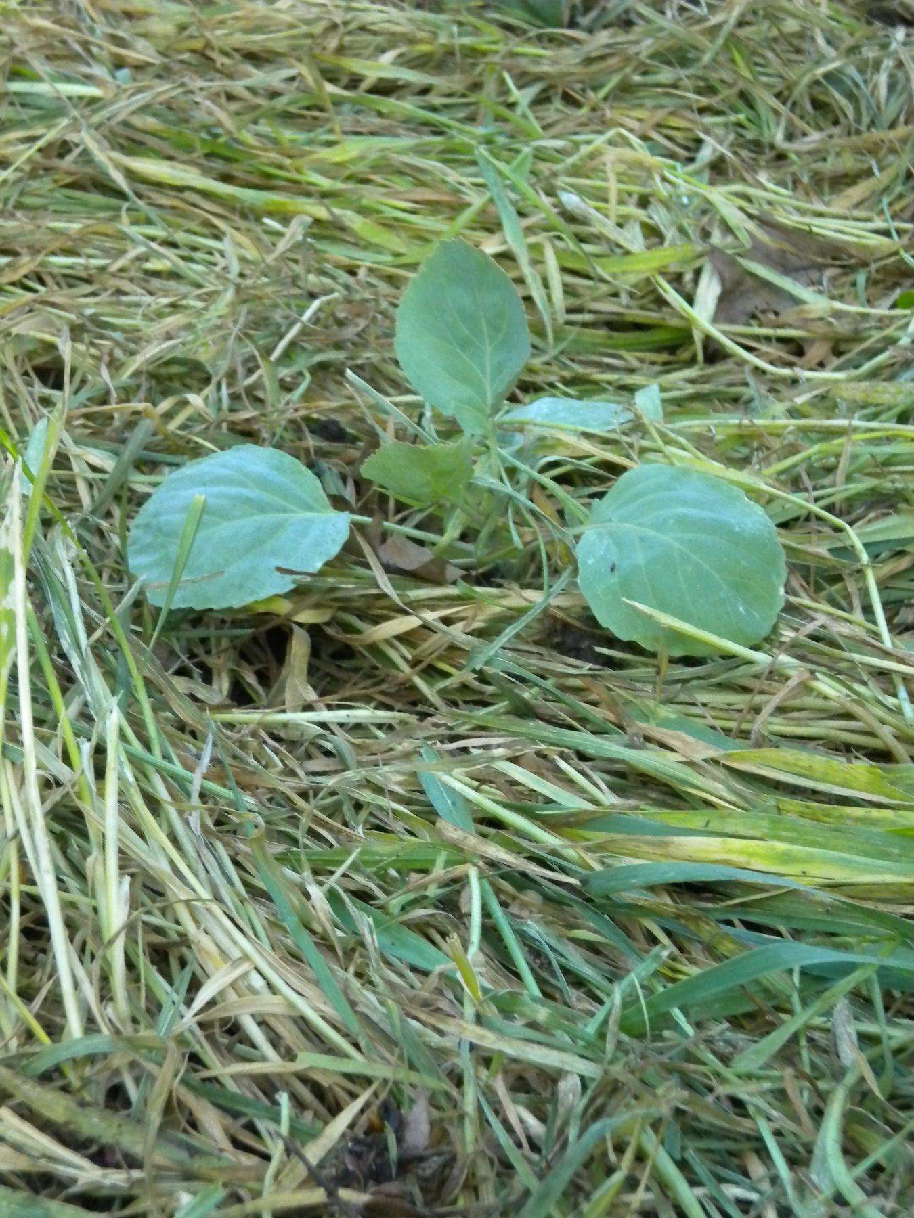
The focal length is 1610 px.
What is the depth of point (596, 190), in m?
0.572
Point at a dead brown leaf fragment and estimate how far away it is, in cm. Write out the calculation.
Position in the image: (776, 260)
Opposite edges: (717, 302), (830, 241)
Size in the image = sqrt((830 - 717)^2 + (302 - 241)^2) = 128 px
Real size: about 4.4 cm
Distance from the camera = focal length * real size / size in the image = 1610 * 4.4 / 128 = 55.3 cm
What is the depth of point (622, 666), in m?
0.435
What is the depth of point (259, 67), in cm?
62.1
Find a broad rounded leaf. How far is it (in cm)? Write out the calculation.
Position in the image: (235, 530)
Opposite edges: (131, 557), (345, 513)
Size in the image = sqrt((345 - 131)^2 + (557 - 513)^2) = 218 px
Real size: about 5.9 cm
Distance from the camera = focal length * real size / size in the image = 1610 * 5.9 / 218 = 43.6 cm
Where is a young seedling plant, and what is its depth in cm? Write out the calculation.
Position in the image: (479, 484)
Opposite edges: (172, 474), (772, 523)
Size in the image = sqrt((772 - 172)^2 + (523 - 474)^2) = 602 px
Real size: about 16.1 cm
Distance from the camera = focal length * real size / size in the image = 1610 * 16.1 / 602 = 43.1 cm
